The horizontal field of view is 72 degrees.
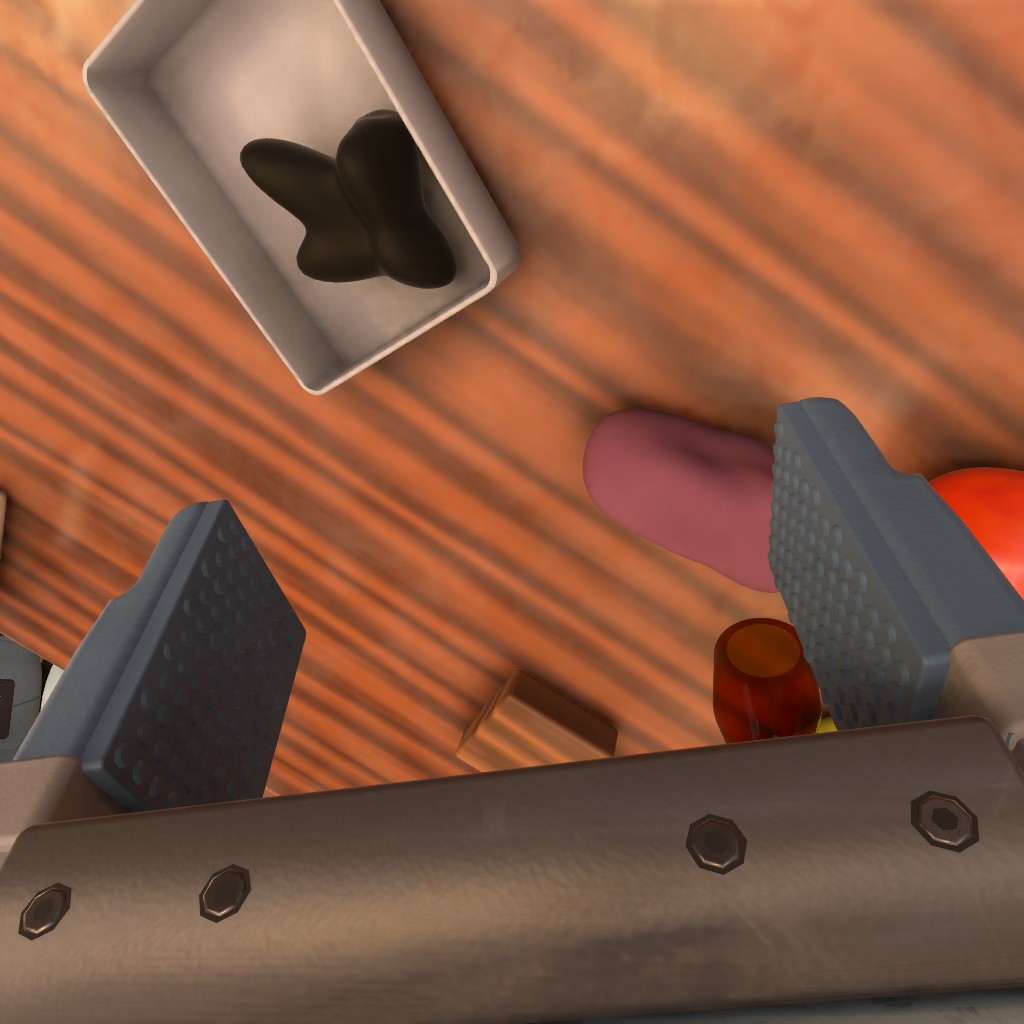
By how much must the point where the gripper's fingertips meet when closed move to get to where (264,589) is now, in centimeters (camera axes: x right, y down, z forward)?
(-4.7, 1.1, 0.2)

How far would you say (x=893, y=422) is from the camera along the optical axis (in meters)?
0.358

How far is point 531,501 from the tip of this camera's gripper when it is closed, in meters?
0.307

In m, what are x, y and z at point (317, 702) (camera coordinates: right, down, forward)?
(-0.165, 0.162, 0.597)

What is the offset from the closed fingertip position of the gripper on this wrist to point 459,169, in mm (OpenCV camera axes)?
(-24, -163, 194)

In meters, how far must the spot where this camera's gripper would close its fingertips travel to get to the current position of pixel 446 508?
0.329

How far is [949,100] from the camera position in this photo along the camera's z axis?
11.30 inches

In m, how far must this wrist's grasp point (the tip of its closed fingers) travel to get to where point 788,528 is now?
0.048

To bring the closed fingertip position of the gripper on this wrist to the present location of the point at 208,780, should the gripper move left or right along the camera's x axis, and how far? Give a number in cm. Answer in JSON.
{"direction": "left", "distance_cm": 4.6}

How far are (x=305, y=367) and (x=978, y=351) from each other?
1.106 ft

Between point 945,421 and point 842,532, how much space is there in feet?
1.032

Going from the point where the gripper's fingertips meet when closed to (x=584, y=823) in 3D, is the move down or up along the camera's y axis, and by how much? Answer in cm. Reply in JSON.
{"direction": "down", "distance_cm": 2.3}

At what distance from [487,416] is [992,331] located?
0.838 ft

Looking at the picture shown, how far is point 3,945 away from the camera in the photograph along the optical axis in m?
0.063

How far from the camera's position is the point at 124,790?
0.292 feet

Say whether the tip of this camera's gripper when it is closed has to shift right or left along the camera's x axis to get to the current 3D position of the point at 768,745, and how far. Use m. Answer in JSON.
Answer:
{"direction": "right", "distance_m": 0.023}

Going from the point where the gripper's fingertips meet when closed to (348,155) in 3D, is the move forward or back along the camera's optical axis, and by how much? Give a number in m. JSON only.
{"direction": "forward", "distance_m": 0.166}

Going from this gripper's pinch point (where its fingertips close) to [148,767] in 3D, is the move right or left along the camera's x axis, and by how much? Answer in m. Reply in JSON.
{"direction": "left", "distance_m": 0.048}

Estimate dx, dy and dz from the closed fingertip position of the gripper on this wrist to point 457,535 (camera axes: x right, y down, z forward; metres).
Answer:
(-0.036, 0.012, 0.336)

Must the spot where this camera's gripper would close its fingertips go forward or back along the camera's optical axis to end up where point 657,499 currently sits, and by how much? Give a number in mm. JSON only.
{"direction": "forward", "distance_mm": 218}
